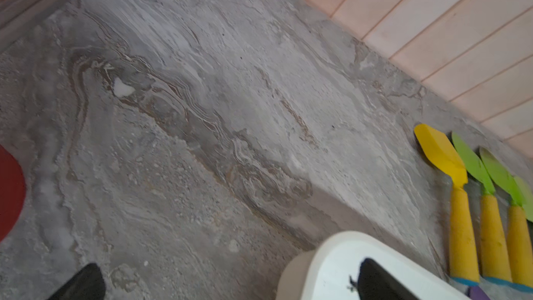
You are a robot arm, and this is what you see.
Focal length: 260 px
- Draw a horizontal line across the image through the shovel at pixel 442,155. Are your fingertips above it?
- No.
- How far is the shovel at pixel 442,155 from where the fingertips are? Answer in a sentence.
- Right now, the shovel at pixel 442,155 is 0.371 m from the gripper tips.
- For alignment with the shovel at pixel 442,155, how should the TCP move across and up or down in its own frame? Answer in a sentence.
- To line the gripper up with the shovel at pixel 442,155 in its own frame, it should move 0.280 m to the right and 0.097 m down.
